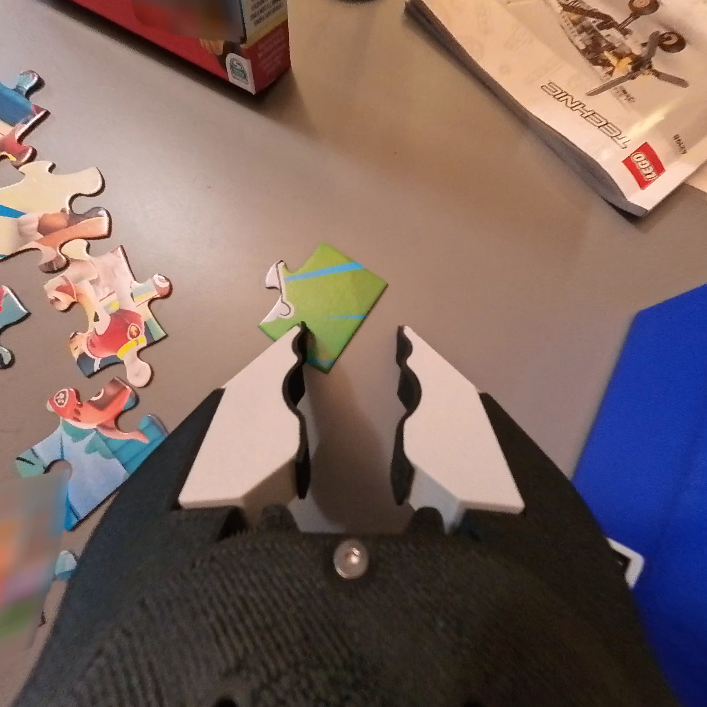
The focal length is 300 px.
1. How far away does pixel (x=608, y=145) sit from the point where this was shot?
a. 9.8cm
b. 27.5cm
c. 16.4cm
c.
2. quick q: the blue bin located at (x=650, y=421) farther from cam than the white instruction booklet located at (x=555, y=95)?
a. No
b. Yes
a.
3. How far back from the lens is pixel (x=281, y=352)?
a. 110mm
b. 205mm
a.
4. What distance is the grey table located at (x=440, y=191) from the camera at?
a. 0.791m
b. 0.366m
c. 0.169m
c.
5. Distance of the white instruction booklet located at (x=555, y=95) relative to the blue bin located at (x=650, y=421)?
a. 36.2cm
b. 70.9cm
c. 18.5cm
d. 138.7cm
c.
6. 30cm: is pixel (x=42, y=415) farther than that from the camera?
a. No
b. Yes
a.
